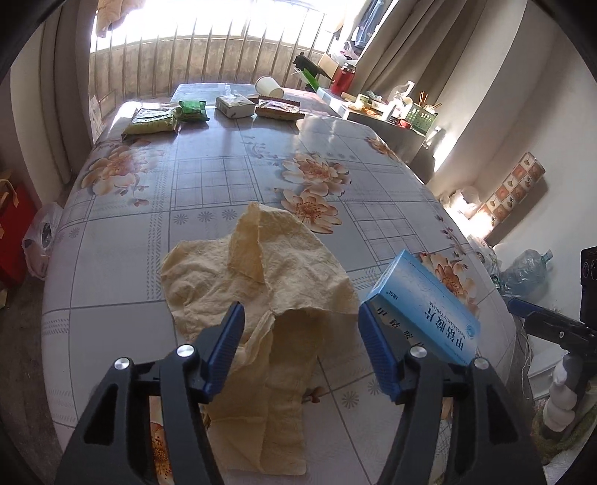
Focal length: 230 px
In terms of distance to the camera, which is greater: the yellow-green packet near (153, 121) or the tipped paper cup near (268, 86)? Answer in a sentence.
From the camera's viewpoint, the farther of the yellow-green packet near (153, 121) and the tipped paper cup near (268, 86) is the tipped paper cup.

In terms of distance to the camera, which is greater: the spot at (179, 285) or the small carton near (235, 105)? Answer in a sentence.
From the camera's viewpoint, the farther of the spot at (179, 285) and the small carton near (235, 105) is the small carton near (235, 105).

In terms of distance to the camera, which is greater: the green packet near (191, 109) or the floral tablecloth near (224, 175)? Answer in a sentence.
From the camera's viewpoint, the farther of the green packet near (191, 109) and the floral tablecloth near (224, 175) is the green packet.

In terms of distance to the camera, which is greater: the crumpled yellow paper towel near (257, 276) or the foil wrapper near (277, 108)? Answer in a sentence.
From the camera's viewpoint, the farther of the crumpled yellow paper towel near (257, 276) and the foil wrapper near (277, 108) is the foil wrapper.

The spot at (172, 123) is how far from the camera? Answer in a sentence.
Along the camera's viewing axis, the spot at (172, 123) is 27.4cm out.

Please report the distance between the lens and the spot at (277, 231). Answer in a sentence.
The range from the camera to the spot at (277, 231) is 16.5cm.

